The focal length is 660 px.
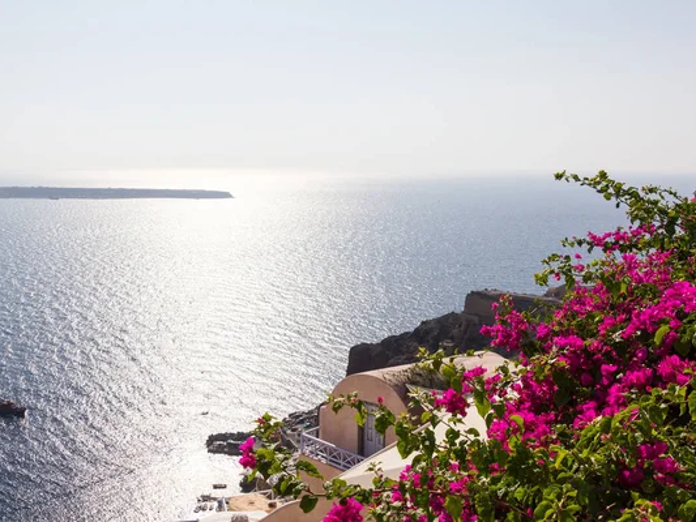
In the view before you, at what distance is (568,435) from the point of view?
24.2 feet

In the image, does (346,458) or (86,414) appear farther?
(86,414)

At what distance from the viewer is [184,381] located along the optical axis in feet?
240

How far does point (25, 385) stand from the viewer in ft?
226

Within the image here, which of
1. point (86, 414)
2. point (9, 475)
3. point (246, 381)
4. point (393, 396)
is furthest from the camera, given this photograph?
point (246, 381)

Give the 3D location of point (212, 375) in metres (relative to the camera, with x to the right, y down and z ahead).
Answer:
(-15.55, 13.08, 75.83)

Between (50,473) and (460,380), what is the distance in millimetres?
53874

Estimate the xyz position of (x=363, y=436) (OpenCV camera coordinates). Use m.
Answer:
(0.52, 5.89, 22.25)

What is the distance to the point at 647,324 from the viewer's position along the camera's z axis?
8417 millimetres

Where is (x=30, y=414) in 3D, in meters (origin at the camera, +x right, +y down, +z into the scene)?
(-29.74, 14.38, 61.98)

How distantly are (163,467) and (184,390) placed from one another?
16.2 meters

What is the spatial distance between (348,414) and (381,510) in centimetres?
1651

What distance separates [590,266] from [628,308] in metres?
2.30

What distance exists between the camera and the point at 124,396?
66.7 meters

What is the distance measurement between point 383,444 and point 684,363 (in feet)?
50.6

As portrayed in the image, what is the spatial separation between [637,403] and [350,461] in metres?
17.1

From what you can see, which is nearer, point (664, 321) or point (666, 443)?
point (666, 443)

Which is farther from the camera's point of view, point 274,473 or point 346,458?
point 346,458

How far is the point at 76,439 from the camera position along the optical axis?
188ft

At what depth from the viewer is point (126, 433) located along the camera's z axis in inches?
2335

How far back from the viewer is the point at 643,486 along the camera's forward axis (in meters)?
5.51

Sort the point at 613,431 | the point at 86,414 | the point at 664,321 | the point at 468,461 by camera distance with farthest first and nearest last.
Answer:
the point at 86,414, the point at 664,321, the point at 468,461, the point at 613,431

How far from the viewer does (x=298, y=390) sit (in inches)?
2782
